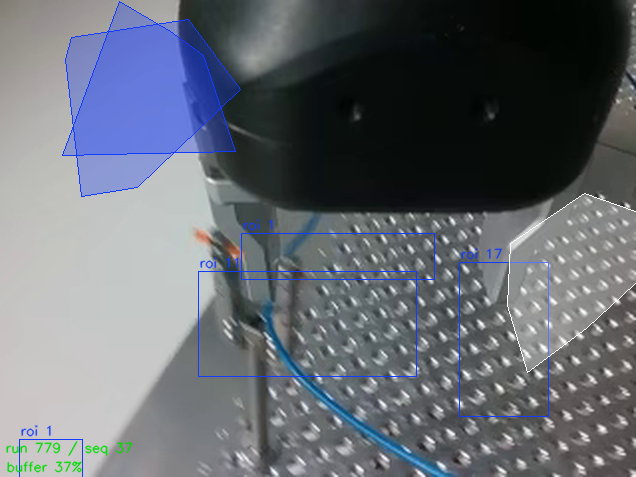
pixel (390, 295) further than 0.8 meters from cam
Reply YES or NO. NO.
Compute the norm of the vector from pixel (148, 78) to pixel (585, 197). My estimate is 0.385 meters.
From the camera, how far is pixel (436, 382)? About 0.353 meters.
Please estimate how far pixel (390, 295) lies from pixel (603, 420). Best guess: 0.146 meters.
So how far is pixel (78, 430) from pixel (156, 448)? They're about 0.043 meters apart.
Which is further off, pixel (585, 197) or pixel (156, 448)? Pixel (585, 197) is farther.
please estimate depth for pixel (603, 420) About 0.343 meters.
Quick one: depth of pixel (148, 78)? It's about 0.548 meters away.
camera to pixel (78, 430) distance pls Roughly 0.325 meters from the viewpoint.
